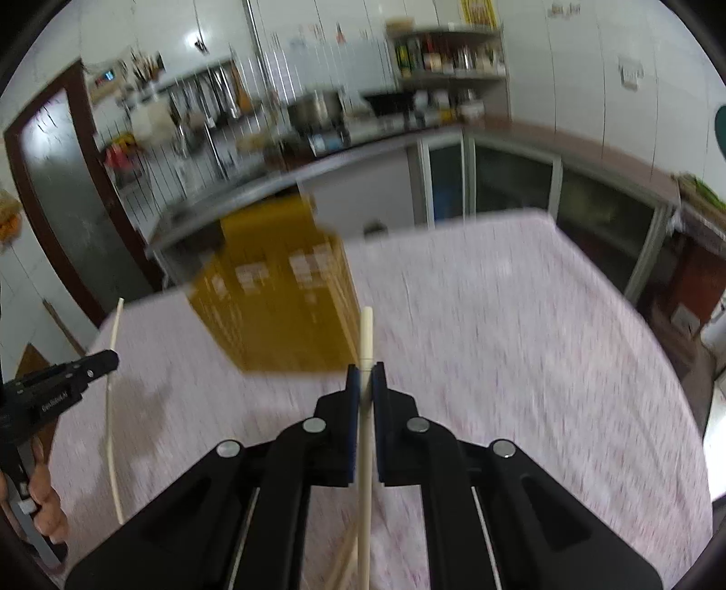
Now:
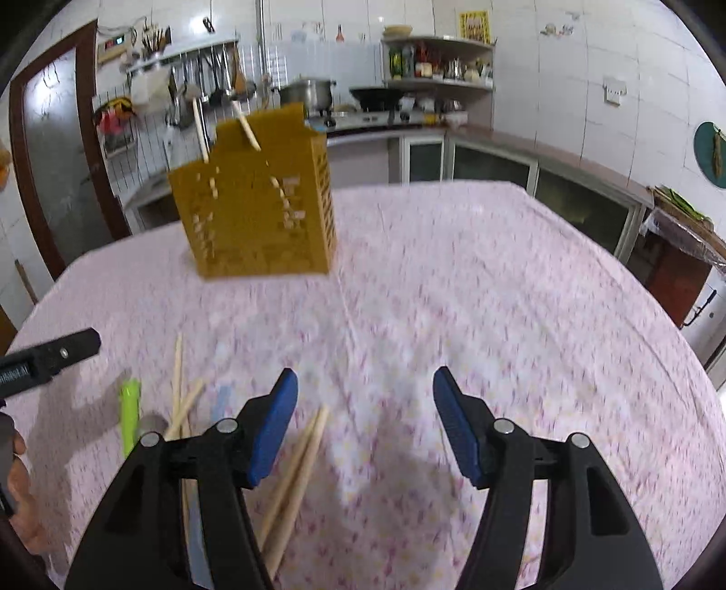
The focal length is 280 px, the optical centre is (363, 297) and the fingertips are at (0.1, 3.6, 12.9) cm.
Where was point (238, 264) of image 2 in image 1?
[271, 365]
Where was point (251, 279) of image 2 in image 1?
[287, 379]
